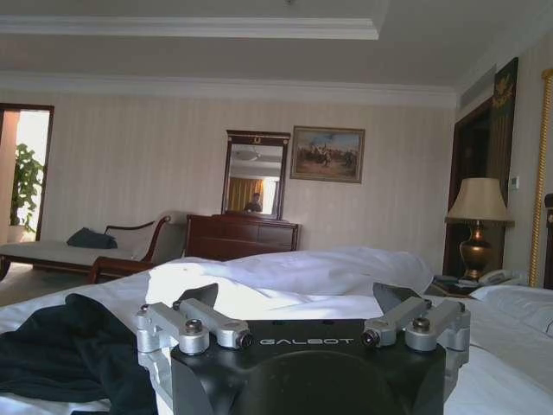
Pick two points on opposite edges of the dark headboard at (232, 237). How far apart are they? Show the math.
Physical size: about 110.3 cm
Edge pixels: (187, 237), (297, 237)
Apparent size = 297 - 187 = 110 px
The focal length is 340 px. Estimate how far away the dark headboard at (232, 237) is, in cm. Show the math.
Distance from the camera = focal length * physical size / apparent size = 340 * 110.3 / 110 = 340.9 cm
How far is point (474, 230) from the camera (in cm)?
229.3
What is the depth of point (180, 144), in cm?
389.6
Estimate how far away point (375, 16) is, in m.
2.595
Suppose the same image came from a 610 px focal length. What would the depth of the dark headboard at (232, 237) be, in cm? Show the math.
Distance from the camera = focal length * physical size / apparent size = 610 * 110.3 / 110 = 611.7 cm
